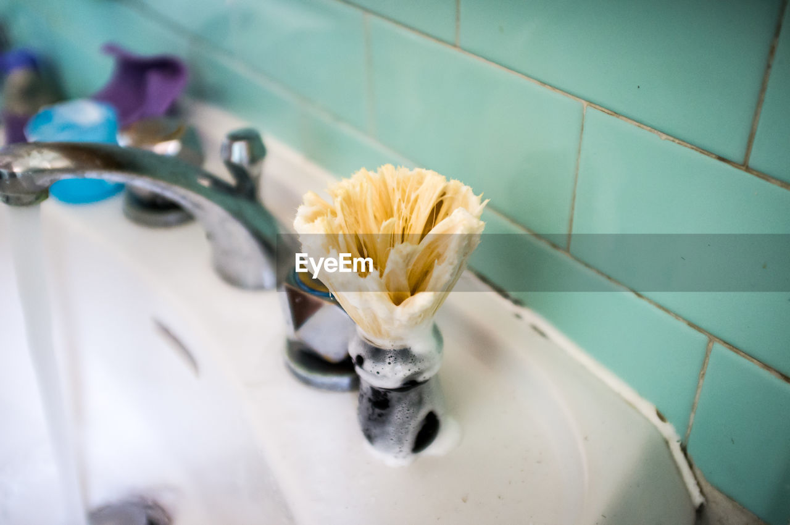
Operator: The blue plastic container less wide than 14 centimeters? (Y/N)
Robot: Y
Operator: So how far away from us is the blue plastic container in this picture?
Robot: approx. 67.3 centimeters
